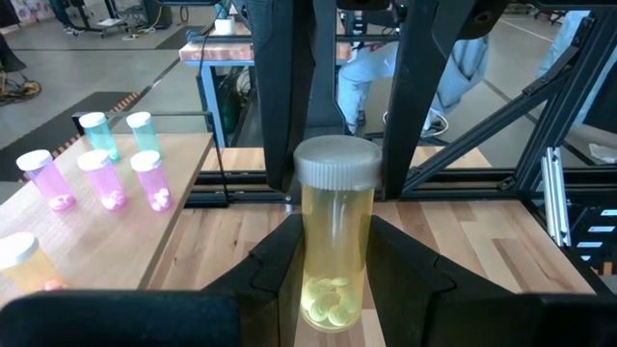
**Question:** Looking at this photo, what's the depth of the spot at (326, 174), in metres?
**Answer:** 0.086 metres

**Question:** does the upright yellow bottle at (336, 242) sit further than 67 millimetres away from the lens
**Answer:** yes

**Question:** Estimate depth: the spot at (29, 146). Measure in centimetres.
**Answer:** 228.0 centimetres

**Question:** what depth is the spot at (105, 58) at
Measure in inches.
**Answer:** 150.1 inches

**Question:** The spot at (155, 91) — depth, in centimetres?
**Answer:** 301.6 centimetres

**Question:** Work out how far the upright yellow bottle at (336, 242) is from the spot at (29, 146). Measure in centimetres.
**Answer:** 302.8 centimetres

